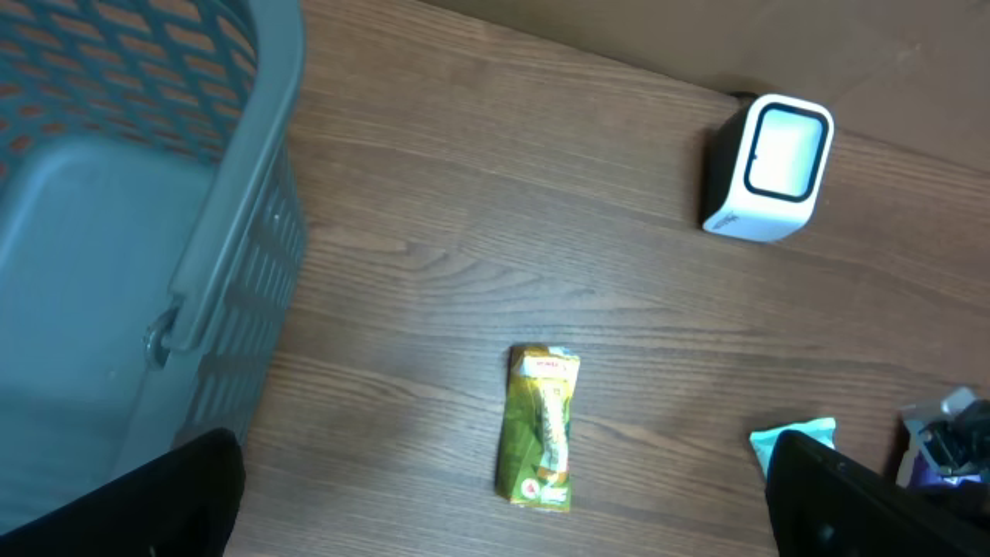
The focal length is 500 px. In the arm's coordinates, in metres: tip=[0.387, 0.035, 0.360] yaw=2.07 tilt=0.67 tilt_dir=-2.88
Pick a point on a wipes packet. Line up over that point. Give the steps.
Wipes packet: pixel (534, 451)
Spot straight below the gripper: (418, 395)
Gap right in the image: about 0.096 m
Gap up in the image: about -0.045 m
Image right, in the arm's axes = (cos(yaw), sin(yaw)) = (cos(2.07), sin(2.07)) = (-0.479, 0.878)
Image up, in the arm's axes = (-sin(yaw), cos(yaw)) = (-0.878, -0.479)
Move = gap right * image right + gap up * image up = 0.096 * (-0.479, 0.878) + (-0.045) * (-0.878, -0.479) = (-0.006, 0.106) m
New position = tip + move = (0.387, 0.035) + (-0.006, 0.106) = (0.381, 0.141) m
Length of the move = sqrt((-0.006)^2 + 0.106^2) = 0.106 m
Lined up already (within 0.02 m)? 0.106 >= 0.02, so no
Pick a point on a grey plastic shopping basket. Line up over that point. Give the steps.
Grey plastic shopping basket: pixel (152, 231)
Spot straight below the gripper: (418, 395)
Gap right in the image: about -0.230 m
Gap up in the image: about 0.133 m
Image right, in the arm's axes = (cos(yaw), sin(yaw)) = (cos(2.07), sin(2.07)) = (-0.479, 0.878)
Image up, in the arm's axes = (-sin(yaw), cos(yaw)) = (-0.878, -0.479)
Move = gap right * image right + gap up * image up = -0.230 * (-0.479, 0.878) + 0.133 * (-0.878, -0.479) = (-0.007, -0.266) m
New position = tip + move = (0.387, 0.035) + (-0.007, -0.266) = (0.380, -0.231) m
Length of the move = sqrt((-0.007)^2 + (-0.266)^2) = 0.266 m
Lined up already (within 0.02 m)? 0.266 >= 0.02, so no
